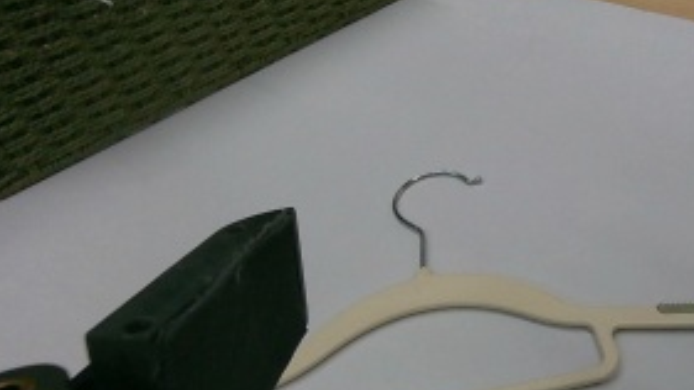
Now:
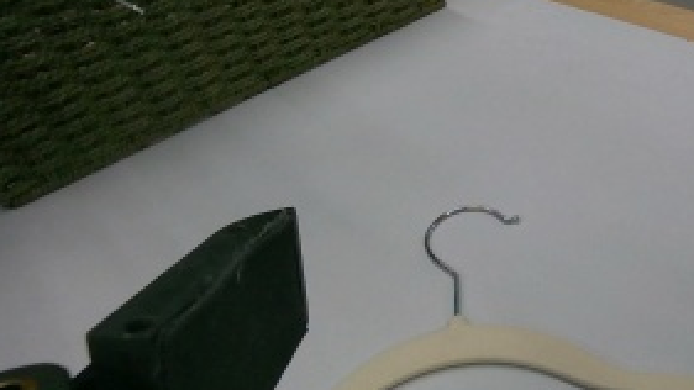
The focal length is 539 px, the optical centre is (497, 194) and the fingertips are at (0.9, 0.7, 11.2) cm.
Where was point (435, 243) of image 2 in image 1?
[403, 205]
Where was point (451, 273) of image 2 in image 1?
[417, 230]
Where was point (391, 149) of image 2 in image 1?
[362, 125]
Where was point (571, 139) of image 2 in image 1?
[533, 106]
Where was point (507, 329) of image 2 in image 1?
[470, 277]
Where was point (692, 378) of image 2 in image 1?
[641, 308]
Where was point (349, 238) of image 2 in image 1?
[323, 207]
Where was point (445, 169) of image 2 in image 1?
[413, 139]
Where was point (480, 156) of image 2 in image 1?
[446, 126]
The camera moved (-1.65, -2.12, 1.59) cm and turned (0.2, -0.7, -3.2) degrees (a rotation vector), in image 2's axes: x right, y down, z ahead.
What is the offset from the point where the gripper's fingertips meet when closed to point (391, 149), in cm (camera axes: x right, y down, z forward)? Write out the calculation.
Same point in image 1: (362, 125)
Lens distortion: small
Corrected for the turn = (362, 125) rotated by (-0.2, 0.7, 3.2) degrees = (373, 120)
Disparity in y = 120 − 149 = -29 px
Pixels from centre = 120 − 194 = -74 px
Depth = (focal length × move down − pixels from centre × move ahead) ÷ disparity = (539 × (-2.12) − (-74) × 1.59) ÷ (-29) = (-1142.68 − (-117.66)) ÷ (-29) = -1025.02 ÷ (-29) = 35.3 cm
Right of the camera = (x − centre x) × depth ÷ focal length = (391 − 497) × 35.3 ÷ 539 = -6.9 cm
Down from the camera = (y − centre y) × depth ÷ focal length = (149 − 194) × 35.3 ÷ 539 = -2.9 cm
Offset = (right, down, depth) − fingertips = (-6.9, -2.9, 35.3) − (0.9, 0.7, 11.2) = (-7.8, -3.6, 24.1) cm
Between the fingers? no
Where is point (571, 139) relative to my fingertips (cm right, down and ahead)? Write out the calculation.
Same point in image 1: (533, 106)
Lens distortion: small
Corrected for the turn = (533, 106) rotated by (-0.2, 0.7, 3.2) degrees = (544, 110)
Disparity in y = 110 − 139 = -29 px
Pixels from centre = 110 − 194 = -84 px
Depth = (focal length × move down − pixels from centre × move ahead) ÷ disparity = (539 × (-2.12) − (-84) × 1.59) ÷ (-29) = (-1142.68 − (-133.56)) ÷ (-29) = -1009.12 ÷ (-29) = 34.8 cm
Right of the camera = (x − centre x) × depth ÷ focal length = (571 − 497) × 34.8 ÷ 539 = 4.8 cm
Down from the camera = (y − centre y) × depth ÷ focal length = (139 − 194) × 34.8 ÷ 539 = -3.6 cm
Offset = (right, down, depth) − fingertips = (4.8, -3.6, 34.8) − (0.9, 0.7, 11.2) = (3.9, -4.3, 23.6) cm
Between the fingers? no
